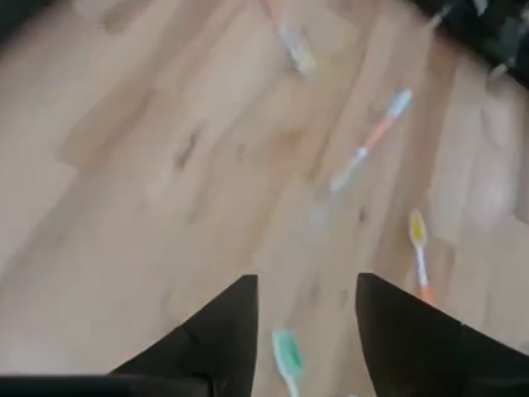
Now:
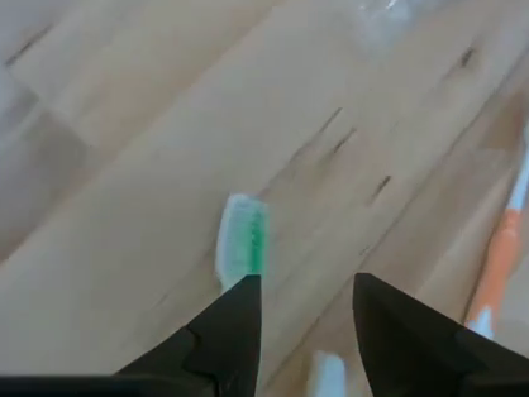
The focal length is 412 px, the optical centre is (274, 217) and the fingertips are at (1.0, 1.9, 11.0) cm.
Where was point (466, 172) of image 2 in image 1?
[387, 272]
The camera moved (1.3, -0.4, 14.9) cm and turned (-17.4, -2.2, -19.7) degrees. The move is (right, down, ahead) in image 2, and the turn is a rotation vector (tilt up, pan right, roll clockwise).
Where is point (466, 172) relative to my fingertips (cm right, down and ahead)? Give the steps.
In image 1: (387, 272)
Lens distortion: small
With the camera's turn undone = (387, 272) rotated by (17.4, 2.2, 19.7) degrees = (399, 186)
Parallax in x = 399 - 466 = -67 px
Pixels from centre = 399 - 274 = 125 px
Depth = (focal length * move right - pixels from centre * move ahead) / parallax = (412 * 1.3 - 125 * 14.9) / (-67) = (535.6 - 1862.5) / (-67) = -1326.9 / (-67) = 19.8 cm
Right of the camera = (x - centre x) * depth / focal length = (466 - 274) * 19.8 / 412 = 9.2 cm
Down from the camera = (y - centre y) * depth / focal length = (172 - 217) * 19.8 / 412 = -2.2 cm
From the fingertips = (right, down, depth) - fingertips = (9.2, -2.2, 19.8) - (1.0, 1.9, 11.0) = (8.2, -4.1, 8.8) cm
Would closing now pinch that exact spot? no
